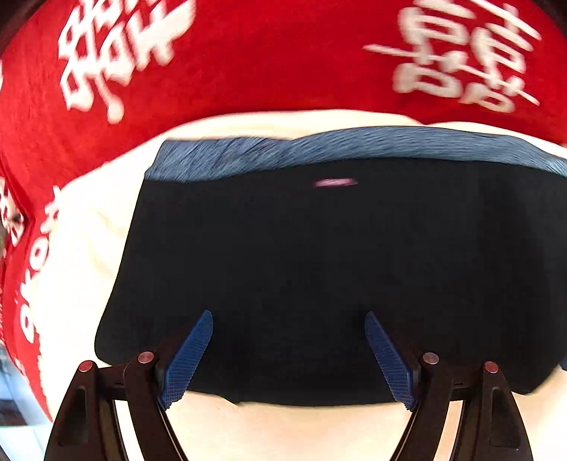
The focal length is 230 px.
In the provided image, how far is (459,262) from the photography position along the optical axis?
12.6cm

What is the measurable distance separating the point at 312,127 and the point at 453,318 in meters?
0.191

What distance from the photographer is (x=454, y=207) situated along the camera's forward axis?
5.59 inches

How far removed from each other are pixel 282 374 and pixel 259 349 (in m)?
0.021

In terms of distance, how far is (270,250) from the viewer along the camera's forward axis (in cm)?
15.1

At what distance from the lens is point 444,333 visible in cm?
10.9

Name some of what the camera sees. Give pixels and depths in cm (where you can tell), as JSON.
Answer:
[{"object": "cream cloth", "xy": [286, 434]}, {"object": "black pants", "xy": [322, 262], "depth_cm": 14.2}, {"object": "blue-grey waistband", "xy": [286, 151]}]

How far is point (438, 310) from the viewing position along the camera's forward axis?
0.117 m

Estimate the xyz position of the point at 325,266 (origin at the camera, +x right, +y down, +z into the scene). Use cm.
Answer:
(2.6, 2.2, 14.1)

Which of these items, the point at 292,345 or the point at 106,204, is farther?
the point at 106,204

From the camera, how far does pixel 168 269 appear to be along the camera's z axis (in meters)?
0.157

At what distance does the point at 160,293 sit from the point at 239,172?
11.1 centimetres

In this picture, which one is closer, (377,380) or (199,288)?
(377,380)

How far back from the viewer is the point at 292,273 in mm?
142

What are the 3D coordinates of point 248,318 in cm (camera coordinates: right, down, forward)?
(-2.2, 5.4, 13.4)

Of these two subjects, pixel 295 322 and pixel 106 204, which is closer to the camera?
pixel 295 322

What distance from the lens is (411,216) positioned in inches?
5.71

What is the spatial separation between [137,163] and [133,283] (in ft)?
0.488
